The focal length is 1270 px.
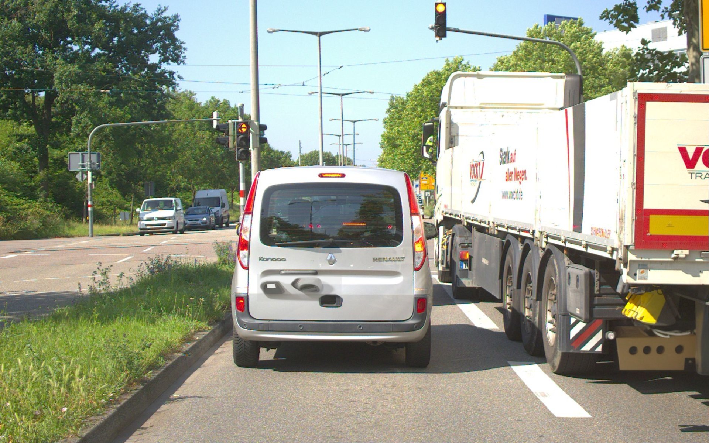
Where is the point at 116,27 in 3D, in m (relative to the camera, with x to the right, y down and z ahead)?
(-14.00, -11.19, 75.19)

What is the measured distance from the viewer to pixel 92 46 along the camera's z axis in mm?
74149

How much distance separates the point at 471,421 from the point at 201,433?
1.85 m

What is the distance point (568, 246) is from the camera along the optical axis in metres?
10.4

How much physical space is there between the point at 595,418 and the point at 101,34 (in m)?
68.9

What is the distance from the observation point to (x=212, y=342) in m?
12.2

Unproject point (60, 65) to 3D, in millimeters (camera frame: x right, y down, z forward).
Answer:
(-17063, -8790, 73869)

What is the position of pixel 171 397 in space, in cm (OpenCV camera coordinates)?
(-138, 137, 972)

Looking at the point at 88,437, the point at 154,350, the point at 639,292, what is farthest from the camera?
the point at 154,350

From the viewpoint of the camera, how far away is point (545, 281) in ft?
37.9

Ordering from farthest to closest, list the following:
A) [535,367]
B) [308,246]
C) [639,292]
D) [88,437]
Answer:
[535,367]
[308,246]
[639,292]
[88,437]

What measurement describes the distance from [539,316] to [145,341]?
155 inches

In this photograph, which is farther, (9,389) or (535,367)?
(535,367)

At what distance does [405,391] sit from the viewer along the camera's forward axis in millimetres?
9983

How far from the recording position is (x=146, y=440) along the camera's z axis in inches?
314

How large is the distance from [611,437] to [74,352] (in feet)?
13.2

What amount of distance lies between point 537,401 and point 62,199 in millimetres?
61438

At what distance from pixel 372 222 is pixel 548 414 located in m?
3.92

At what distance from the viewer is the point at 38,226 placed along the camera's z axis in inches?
2304

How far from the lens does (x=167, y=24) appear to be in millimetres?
79726

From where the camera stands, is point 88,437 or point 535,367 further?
point 535,367

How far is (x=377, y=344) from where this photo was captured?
35.3 feet

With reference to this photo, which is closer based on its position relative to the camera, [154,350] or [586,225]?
[586,225]
